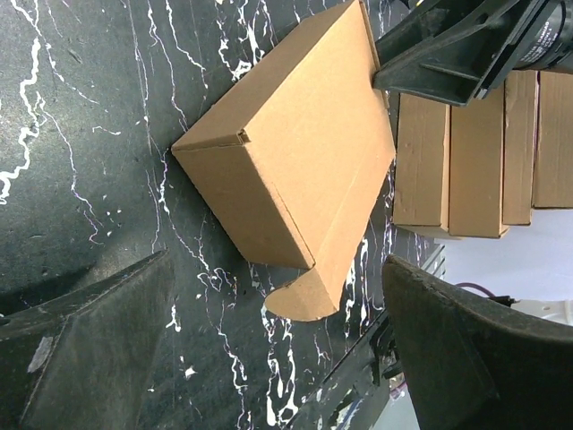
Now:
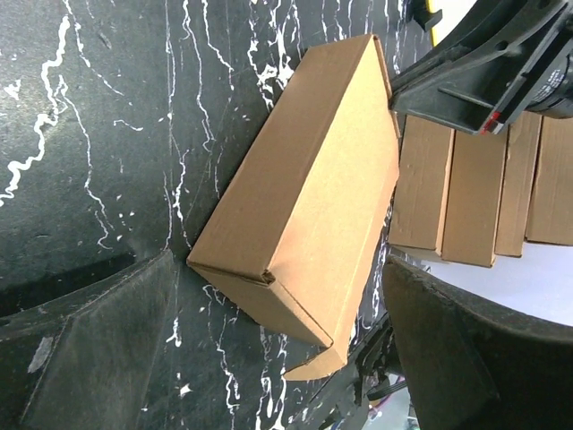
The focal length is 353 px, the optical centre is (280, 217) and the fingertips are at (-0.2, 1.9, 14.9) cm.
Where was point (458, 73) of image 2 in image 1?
[438, 48]
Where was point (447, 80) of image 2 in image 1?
[427, 56]
